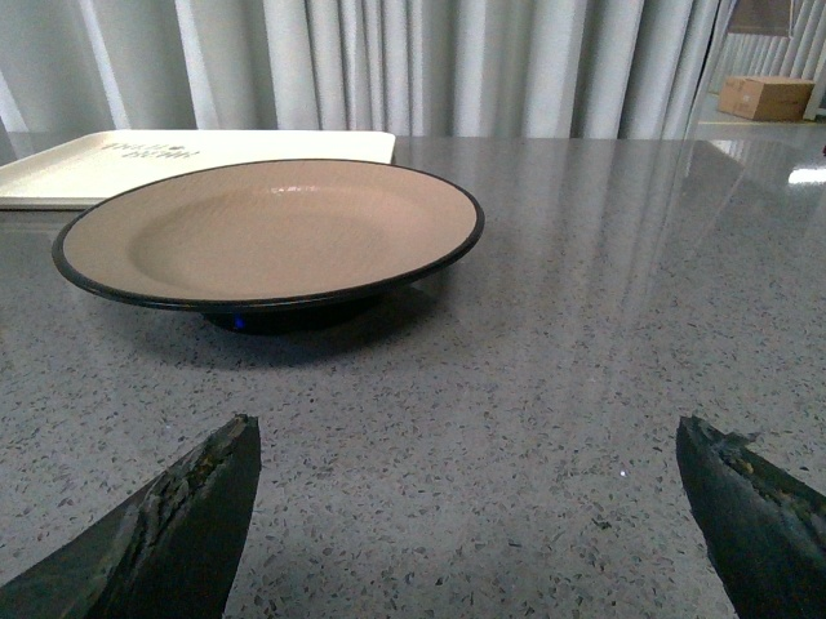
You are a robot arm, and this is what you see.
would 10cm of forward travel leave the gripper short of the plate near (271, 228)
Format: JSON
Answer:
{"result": true}
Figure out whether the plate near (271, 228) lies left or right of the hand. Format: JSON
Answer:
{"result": "left"}
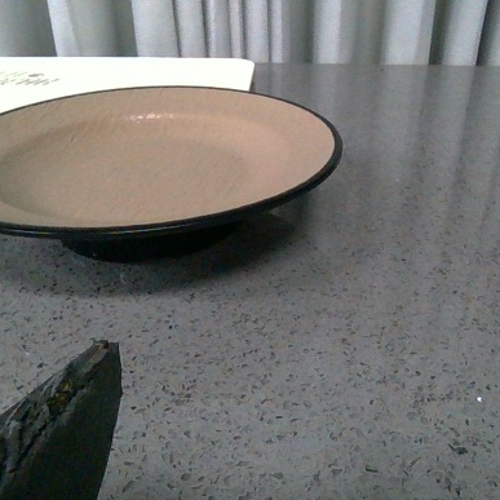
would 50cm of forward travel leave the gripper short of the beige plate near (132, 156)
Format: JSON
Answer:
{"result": false}
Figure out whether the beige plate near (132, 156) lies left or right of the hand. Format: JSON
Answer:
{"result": "left"}
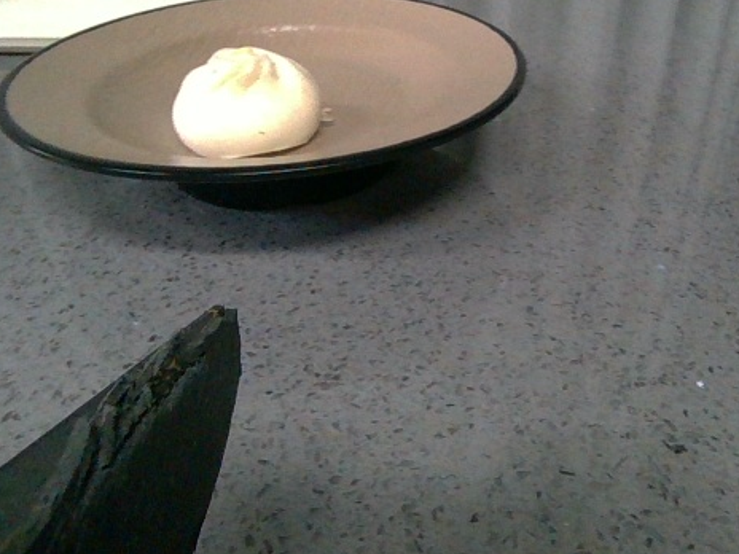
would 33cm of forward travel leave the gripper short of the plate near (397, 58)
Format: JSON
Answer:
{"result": false}
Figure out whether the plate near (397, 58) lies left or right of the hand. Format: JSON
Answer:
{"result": "left"}
